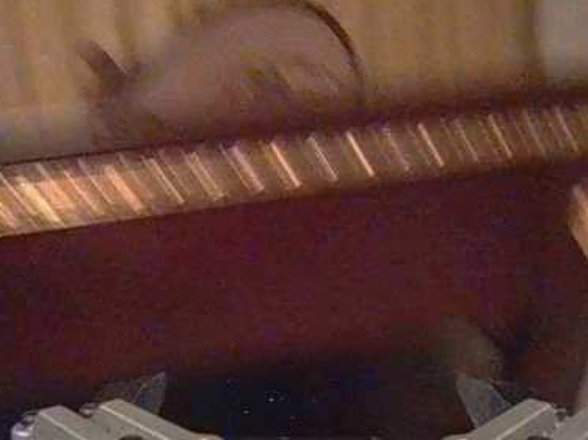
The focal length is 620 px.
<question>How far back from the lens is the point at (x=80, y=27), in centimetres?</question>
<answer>202.4</answer>
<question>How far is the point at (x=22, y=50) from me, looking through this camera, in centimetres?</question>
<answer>200.0</answer>
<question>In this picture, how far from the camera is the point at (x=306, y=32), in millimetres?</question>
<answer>1735</answer>
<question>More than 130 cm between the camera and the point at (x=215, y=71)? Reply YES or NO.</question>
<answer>YES.</answer>
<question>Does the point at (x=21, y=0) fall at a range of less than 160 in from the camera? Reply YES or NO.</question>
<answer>YES.</answer>
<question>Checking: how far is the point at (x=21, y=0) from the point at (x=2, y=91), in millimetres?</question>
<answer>298</answer>
